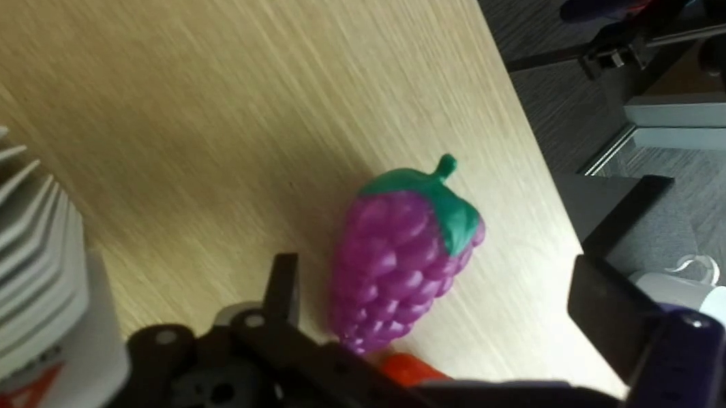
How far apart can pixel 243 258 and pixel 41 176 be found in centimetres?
6.9

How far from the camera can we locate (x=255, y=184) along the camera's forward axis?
17.9cm

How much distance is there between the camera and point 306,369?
3.52 inches

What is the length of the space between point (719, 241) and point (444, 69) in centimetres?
211.0

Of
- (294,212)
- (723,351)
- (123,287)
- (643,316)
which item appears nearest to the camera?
(723,351)

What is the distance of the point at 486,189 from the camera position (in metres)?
0.234

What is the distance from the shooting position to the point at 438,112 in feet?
0.702

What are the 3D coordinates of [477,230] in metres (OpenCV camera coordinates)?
(0.040, 0.009, 0.176)

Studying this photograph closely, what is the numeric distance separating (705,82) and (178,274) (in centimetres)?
159.4

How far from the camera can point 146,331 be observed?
10.4cm

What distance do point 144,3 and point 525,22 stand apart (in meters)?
1.253

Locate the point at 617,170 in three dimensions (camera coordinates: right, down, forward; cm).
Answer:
(75.7, -9.9, 152.3)

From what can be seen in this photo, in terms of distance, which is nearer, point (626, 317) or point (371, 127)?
point (626, 317)

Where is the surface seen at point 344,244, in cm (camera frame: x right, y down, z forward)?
(-0.7, 1.4, 17.9)

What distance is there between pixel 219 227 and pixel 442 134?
0.334ft

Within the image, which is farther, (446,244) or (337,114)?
(337,114)

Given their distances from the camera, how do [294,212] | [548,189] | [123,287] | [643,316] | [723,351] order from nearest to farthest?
[723,351]
[643,316]
[123,287]
[294,212]
[548,189]

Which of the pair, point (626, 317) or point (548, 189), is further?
point (548, 189)

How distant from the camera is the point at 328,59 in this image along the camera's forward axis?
0.186m

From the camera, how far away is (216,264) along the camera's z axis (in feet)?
0.578

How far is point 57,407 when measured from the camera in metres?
0.074

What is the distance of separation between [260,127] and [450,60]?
0.088 m

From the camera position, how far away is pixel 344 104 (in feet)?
0.629
